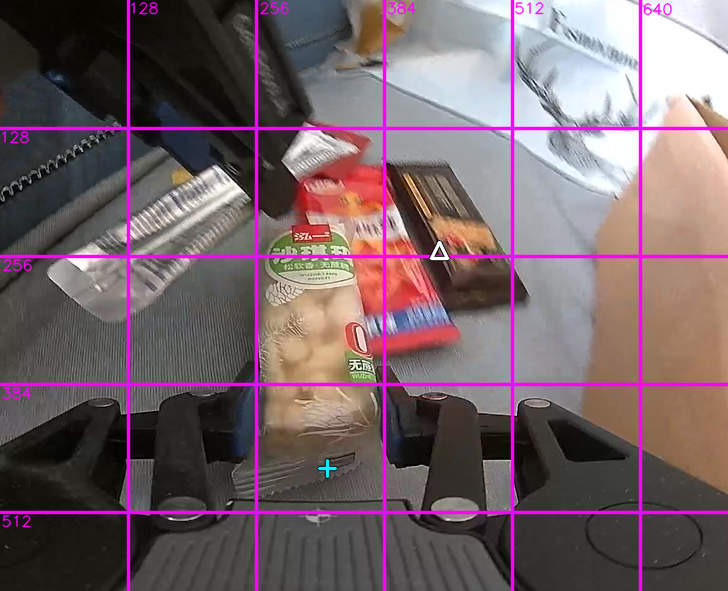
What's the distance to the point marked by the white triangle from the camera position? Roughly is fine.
25cm.
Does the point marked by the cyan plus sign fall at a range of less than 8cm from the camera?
No.
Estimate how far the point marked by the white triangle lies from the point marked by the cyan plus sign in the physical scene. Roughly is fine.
15cm.
